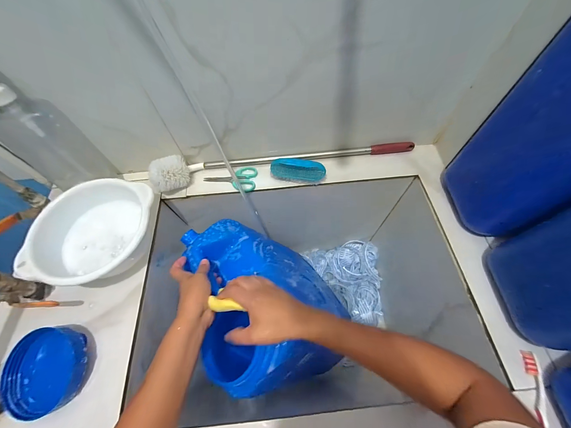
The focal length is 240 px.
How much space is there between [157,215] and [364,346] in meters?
0.47

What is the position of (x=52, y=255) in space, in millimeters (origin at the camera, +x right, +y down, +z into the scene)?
(-424, 75, 443)

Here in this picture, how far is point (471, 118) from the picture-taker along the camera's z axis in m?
0.47

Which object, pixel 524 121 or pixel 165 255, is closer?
pixel 524 121

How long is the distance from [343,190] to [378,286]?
342mm

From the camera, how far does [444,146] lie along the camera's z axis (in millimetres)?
550

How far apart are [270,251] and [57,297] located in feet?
1.34

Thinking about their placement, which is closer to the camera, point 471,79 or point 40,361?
point 40,361

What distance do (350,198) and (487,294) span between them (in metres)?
0.48

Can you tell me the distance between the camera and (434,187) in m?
0.54

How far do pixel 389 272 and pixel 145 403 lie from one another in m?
0.71

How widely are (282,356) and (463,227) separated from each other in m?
0.42

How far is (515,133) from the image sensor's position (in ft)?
1.14

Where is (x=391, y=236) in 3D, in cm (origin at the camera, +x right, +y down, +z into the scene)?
(33.7, 7.2, 77.6)

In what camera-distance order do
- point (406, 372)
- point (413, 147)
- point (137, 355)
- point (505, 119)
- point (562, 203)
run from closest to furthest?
point (406, 372), point (562, 203), point (505, 119), point (137, 355), point (413, 147)

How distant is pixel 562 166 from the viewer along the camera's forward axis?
0.30 m

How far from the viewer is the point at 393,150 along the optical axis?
0.58 m

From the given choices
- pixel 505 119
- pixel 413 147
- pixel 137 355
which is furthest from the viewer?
pixel 413 147

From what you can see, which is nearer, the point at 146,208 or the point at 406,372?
the point at 406,372

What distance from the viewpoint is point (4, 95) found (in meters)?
0.37

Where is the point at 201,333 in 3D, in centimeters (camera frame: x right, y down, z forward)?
(-12.1, 17.1, 34.8)

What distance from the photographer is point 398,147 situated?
0.57 m

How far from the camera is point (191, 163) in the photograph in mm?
593
